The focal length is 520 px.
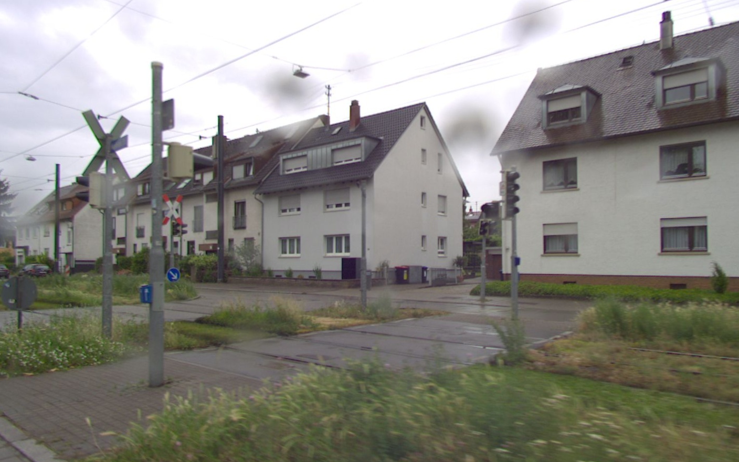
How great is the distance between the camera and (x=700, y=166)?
19.6m

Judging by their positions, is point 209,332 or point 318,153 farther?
point 318,153

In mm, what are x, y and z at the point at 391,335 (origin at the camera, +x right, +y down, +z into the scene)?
(471, 2113, 10861)

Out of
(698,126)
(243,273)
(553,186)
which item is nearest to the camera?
(698,126)

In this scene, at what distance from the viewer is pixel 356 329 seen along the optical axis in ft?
38.2

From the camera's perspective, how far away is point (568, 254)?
2260cm

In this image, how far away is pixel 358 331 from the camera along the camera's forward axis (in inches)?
453

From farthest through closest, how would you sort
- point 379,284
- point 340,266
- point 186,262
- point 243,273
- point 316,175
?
point 186,262 > point 243,273 > point 316,175 > point 340,266 > point 379,284

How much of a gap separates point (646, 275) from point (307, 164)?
22307mm

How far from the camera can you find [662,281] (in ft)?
65.4

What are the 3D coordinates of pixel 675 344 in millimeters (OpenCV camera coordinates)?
(5153, 1857, 8626)

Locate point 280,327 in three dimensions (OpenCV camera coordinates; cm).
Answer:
(-189, 200, 1111)

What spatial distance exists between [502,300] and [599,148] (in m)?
7.46

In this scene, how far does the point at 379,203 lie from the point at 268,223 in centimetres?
980

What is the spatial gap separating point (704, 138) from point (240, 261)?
2991 centimetres

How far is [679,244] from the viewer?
65.4ft

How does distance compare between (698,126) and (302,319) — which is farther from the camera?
(698,126)

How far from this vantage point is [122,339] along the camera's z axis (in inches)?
375

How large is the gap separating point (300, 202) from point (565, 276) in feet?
59.6

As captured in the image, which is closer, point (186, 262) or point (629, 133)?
point (629, 133)

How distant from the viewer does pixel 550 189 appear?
75.8 feet

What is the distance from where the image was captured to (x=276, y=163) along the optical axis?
39.0m

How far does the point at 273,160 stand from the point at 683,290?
28933 mm
